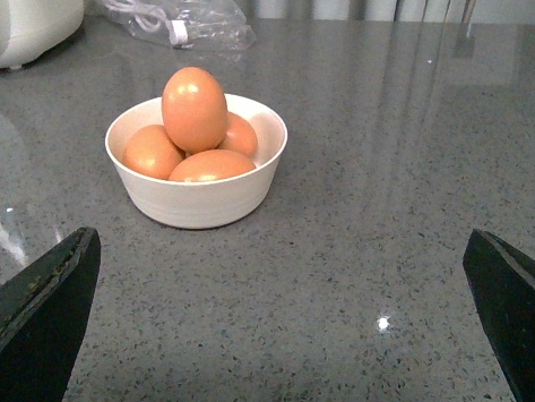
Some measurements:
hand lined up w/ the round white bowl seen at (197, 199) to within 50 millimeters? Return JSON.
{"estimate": false}
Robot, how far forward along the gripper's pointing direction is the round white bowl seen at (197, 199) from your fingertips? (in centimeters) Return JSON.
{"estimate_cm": 13.2}
